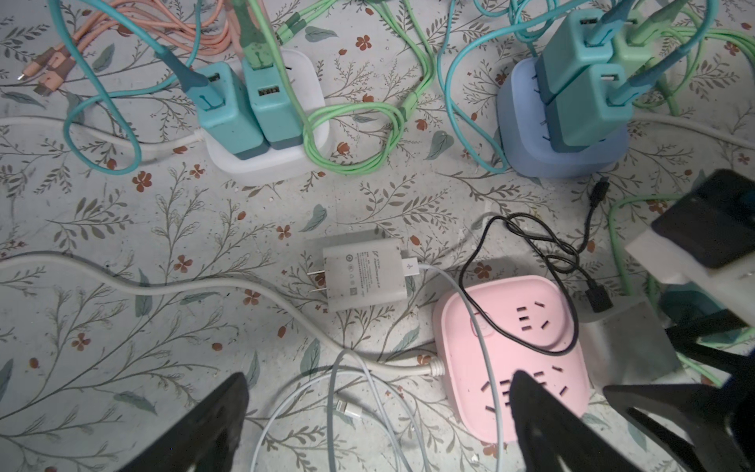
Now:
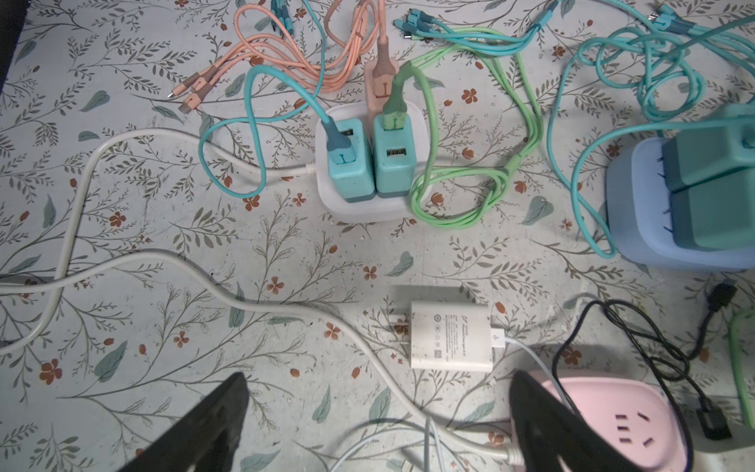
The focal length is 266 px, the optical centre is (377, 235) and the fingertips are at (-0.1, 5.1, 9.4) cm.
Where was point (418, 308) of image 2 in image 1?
[329, 253]
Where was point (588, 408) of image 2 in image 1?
[493, 308]
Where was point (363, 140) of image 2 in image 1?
[231, 83]
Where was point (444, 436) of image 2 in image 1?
[376, 368]
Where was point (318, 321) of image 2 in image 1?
[235, 291]
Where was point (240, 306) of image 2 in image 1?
[146, 292]
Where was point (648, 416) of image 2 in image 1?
[543, 303]
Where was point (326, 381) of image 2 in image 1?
[251, 347]
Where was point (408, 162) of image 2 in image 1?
[283, 99]
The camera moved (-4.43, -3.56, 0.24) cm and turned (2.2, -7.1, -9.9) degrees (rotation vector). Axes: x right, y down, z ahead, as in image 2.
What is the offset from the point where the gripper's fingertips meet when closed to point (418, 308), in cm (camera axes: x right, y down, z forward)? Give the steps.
In image 1: (329, 253)
Lens distortion: small
Corrected for the turn = (329, 253) rotated by (-2.2, 7.1, 9.9) degrees = (359, 257)
Shift in x = 359 - 418 = -59 px
Pixels from centre = 359 - 377 = -18 px
Depth = (focal length × move right - pixels from centre × move ahead) / shift = (266 × (-4.43) - (-18) × 0.24) / (-59) = (-1178.38 - (-4.32)) / (-59) = -1174.06 / (-59) = 19.9 cm
Right of the camera ≈ 3.0 cm
Down from the camera ≈ 5.2 cm
Offset = (right, down, depth) - fingertips = (3.0, 5.2, 19.9) - (-0.1, 5.1, 9.4) = (3.1, 0.1, 10.5) cm
Would closing now pinch that exact spot? no
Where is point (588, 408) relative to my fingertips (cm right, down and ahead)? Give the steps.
In image 1: (493, 308)
Lens distortion: small
Corrected for the turn = (493, 308) rotated by (-2.2, 7.1, 9.9) degrees = (520, 347)
Shift in x = 520 - 588 = -68 px
Pixels from centre = 520 - 377 = 143 px
Depth = (focal length × move right - pixels from centre × move ahead) / shift = (266 × (-4.43) - 143 × 0.24) / (-68) = (-1178.38 - 34.32) / (-68) = -1212.7 / (-68) = 17.8 cm
Right of the camera ≈ 14.2 cm
Down from the camera ≈ 10.9 cm
Offset = (right, down, depth) - fingertips = (14.2, 10.9, 17.8) - (-0.1, 5.1, 9.4) = (14.3, 5.8, 8.4) cm
Would closing now pinch that exact spot? no
